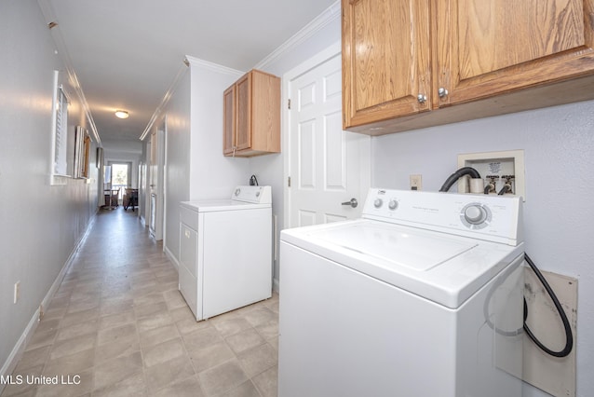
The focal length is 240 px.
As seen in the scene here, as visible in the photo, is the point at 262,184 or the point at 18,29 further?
the point at 262,184

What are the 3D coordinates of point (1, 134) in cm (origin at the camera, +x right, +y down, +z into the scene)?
(-155, -34, 128)

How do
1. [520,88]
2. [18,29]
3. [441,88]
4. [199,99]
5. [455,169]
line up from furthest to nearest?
[199,99], [18,29], [455,169], [441,88], [520,88]

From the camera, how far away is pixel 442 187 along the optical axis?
1.17m

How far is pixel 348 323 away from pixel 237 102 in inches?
91.0

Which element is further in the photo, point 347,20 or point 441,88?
point 347,20

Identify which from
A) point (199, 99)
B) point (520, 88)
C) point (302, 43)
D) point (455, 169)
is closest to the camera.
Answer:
point (520, 88)

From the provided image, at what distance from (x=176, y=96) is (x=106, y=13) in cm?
134

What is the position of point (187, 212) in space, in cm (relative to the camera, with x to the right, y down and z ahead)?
(-99, 13, 222)

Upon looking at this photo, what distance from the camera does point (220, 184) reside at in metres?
2.80

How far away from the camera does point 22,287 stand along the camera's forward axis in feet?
5.23

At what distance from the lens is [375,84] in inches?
46.7

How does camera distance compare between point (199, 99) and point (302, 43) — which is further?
point (199, 99)

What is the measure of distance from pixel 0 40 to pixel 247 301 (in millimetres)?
2245

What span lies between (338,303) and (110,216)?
9.18 metres

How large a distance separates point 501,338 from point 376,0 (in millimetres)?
1470

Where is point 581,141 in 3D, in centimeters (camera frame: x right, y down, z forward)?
(106, -21, 91)

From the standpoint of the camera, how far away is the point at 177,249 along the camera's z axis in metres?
3.06

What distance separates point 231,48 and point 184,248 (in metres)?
2.00

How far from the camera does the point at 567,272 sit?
3.12 ft

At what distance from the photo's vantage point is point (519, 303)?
91 cm

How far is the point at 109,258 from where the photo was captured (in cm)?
348

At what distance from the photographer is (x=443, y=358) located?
0.53m
